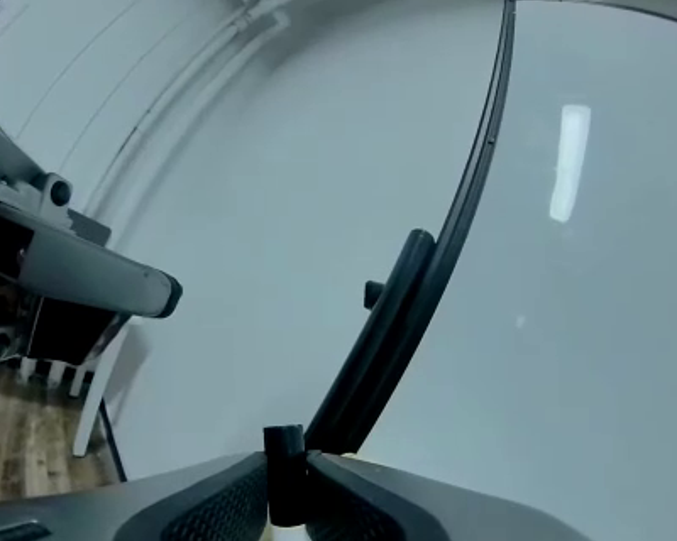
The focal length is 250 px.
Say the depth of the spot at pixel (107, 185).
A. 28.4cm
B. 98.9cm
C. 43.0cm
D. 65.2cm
B

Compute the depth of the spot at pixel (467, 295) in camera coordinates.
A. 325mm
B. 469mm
B

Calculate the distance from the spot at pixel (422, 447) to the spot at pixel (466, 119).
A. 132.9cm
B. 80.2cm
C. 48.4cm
B

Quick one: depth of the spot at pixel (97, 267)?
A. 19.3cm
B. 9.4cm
B

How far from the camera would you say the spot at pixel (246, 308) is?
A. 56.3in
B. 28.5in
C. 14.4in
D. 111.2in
B

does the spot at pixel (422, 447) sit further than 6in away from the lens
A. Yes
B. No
A

